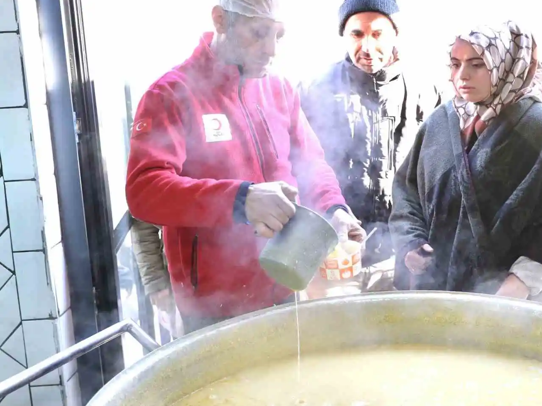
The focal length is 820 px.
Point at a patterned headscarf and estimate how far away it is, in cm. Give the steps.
Position in the image: (504, 71)
Edge pixels: (483, 123), (520, 29)
Size in pixels = √((520 − 483)² + (123 − 29)²) = 101 px
Actual size ≈ 29.9 cm
Distance from the camera = focal length × actual size ÷ size in pixels = 820 × 29.9 ÷ 101 = 242.8 cm
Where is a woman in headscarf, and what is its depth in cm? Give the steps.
Position in the image: (493, 182)
Edge pixels: (490, 291), (500, 26)
Size in pixels = √((500 − 490)² + (291 − 26)²) = 265 px
Actual size ≈ 79.9 cm
Distance from the camera = focal length × actual size ÷ size in pixels = 820 × 79.9 ÷ 265 = 247.2 cm
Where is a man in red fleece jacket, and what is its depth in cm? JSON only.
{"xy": [227, 159], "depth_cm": 246.5}
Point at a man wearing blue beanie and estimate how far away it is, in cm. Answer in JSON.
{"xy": [370, 119], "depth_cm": 252.1}
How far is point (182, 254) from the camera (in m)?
2.525
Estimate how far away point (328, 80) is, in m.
2.519
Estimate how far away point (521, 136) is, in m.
2.443
